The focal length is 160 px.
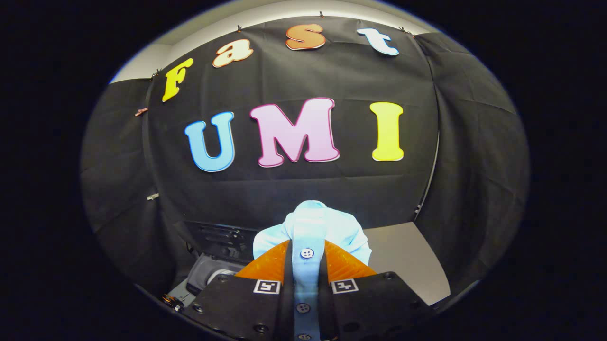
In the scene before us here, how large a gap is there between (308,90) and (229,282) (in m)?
0.681

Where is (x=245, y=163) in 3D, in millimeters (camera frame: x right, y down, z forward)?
(-283, -72, 662)

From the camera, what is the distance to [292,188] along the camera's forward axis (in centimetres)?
69.1

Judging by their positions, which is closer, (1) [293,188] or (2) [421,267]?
(2) [421,267]

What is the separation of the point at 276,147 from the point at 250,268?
23.56 inches

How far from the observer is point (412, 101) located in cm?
50.5

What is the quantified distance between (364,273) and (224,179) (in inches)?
30.21

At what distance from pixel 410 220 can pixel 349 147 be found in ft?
2.025

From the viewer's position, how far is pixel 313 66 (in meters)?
0.500

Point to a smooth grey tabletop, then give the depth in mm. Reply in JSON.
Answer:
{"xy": [403, 258], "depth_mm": 241}

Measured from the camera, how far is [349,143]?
0.608m

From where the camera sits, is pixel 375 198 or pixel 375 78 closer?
pixel 375 78

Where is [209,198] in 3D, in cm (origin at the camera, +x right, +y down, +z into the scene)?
(-55.2, 14.0, 73.7)

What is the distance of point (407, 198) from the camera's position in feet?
2.203

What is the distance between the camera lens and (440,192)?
1.788 ft

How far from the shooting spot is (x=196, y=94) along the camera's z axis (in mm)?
540

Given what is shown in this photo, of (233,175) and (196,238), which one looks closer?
(196,238)

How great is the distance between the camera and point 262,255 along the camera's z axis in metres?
0.106
